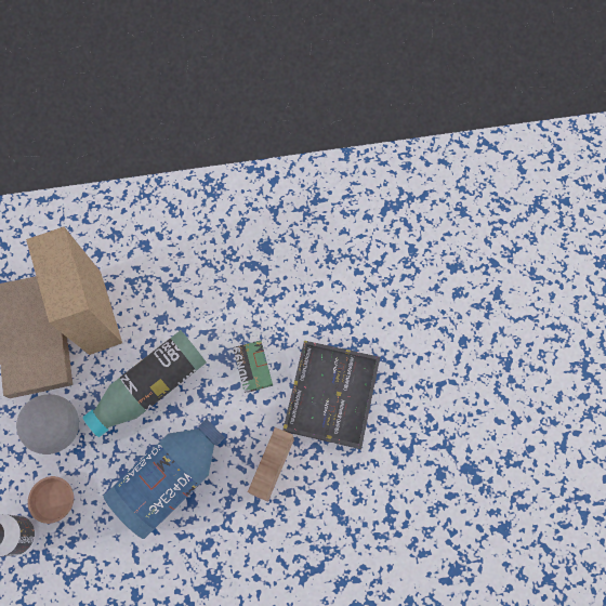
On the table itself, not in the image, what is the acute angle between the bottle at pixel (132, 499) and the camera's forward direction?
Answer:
Approx. 48 degrees.
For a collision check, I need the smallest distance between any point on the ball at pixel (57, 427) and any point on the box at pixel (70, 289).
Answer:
Approx. 6 centimeters.
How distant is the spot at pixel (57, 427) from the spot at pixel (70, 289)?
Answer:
Approx. 16 centimeters.
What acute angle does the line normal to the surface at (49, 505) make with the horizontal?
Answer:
Approx. 90 degrees.
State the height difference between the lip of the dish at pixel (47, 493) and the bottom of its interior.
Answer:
Approx. 1 centimeter.
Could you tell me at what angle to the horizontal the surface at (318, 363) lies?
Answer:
Approx. 0 degrees.
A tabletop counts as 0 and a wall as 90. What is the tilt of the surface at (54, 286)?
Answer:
Approx. 0 degrees.
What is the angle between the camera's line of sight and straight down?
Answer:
Approx. 18 degrees.
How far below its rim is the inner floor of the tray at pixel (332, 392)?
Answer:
Approx. 1 centimeter.
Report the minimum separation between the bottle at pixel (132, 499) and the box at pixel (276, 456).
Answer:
Approx. 5 centimeters.
